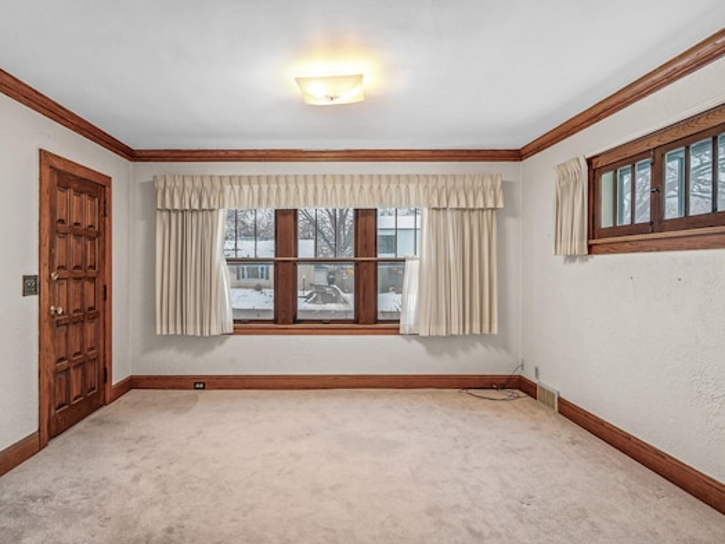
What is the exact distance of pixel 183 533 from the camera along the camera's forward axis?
227cm

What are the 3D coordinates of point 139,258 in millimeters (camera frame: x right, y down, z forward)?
(-2352, -145, 4827)

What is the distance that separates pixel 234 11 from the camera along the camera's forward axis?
7.11 feet

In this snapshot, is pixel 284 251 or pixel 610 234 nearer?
pixel 610 234

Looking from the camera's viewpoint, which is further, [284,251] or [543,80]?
[284,251]

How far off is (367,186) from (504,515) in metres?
3.23

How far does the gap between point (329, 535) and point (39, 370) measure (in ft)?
7.86

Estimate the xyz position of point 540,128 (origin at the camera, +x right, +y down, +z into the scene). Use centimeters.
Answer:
(155, -126, 417)

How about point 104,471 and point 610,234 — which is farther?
point 610,234

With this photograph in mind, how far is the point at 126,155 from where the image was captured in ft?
15.2

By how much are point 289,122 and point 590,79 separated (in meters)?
2.21

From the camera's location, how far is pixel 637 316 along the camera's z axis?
325cm

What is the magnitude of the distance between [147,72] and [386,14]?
5.12 ft

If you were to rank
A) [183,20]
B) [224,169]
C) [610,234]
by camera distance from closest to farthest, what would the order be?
[183,20], [610,234], [224,169]

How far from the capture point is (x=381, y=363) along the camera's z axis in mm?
4956

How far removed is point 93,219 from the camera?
159 inches

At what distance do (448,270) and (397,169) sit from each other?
1.18m

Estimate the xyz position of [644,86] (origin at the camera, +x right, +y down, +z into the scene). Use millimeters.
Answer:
(1789, -1183, 3072)

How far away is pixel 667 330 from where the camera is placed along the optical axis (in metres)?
2.98

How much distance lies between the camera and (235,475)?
2898 mm

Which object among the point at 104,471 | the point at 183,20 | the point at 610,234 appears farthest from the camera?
the point at 610,234

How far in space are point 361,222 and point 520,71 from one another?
2402mm

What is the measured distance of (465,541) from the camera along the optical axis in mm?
2255
